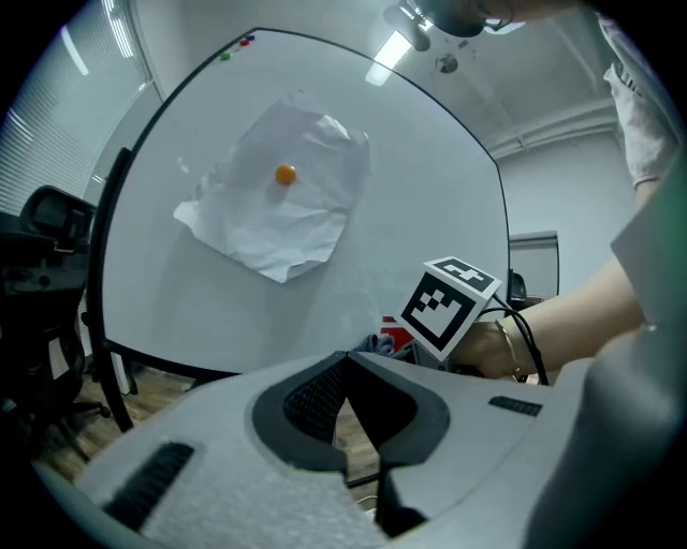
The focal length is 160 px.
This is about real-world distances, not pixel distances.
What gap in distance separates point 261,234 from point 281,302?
0.10 meters

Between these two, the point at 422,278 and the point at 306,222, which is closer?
the point at 422,278

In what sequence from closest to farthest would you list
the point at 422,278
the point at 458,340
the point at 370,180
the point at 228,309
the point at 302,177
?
the point at 458,340
the point at 422,278
the point at 228,309
the point at 302,177
the point at 370,180

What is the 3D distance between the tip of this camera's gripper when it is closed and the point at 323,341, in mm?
140

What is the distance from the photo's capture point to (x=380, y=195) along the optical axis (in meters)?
0.27

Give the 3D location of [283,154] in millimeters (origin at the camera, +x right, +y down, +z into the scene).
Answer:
(-93, -183, 204)

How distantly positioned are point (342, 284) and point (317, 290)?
4.0 centimetres

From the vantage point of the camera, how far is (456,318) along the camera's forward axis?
12.4 centimetres

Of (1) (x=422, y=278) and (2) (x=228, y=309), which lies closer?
(1) (x=422, y=278)

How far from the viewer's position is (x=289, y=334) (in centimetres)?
21.6

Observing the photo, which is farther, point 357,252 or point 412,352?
point 357,252

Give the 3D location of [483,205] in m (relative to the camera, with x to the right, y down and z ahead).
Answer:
(0.498, -0.253, 0.450)

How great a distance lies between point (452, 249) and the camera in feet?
1.17

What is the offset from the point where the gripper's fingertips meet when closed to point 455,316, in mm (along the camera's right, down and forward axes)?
(90, -16, 15)

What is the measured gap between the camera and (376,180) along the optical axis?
0.877 feet

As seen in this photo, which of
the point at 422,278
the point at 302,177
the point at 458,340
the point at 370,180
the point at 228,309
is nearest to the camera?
the point at 458,340

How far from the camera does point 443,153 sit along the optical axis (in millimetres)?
360

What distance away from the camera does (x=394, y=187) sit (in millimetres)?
284

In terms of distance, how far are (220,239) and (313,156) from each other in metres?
0.19

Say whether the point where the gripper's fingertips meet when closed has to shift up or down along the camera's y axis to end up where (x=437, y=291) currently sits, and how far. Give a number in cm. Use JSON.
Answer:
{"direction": "up", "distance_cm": 3.8}

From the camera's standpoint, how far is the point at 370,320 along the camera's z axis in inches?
10.49

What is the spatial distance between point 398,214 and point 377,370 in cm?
27.9

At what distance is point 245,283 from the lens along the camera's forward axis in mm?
193

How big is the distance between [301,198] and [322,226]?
52 millimetres

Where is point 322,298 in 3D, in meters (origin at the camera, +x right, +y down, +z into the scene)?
(-0.033, 0.034, 0.234)

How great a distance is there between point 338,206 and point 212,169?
0.650ft

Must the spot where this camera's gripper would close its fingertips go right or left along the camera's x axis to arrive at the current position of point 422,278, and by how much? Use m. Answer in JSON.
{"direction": "right", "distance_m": 0.071}
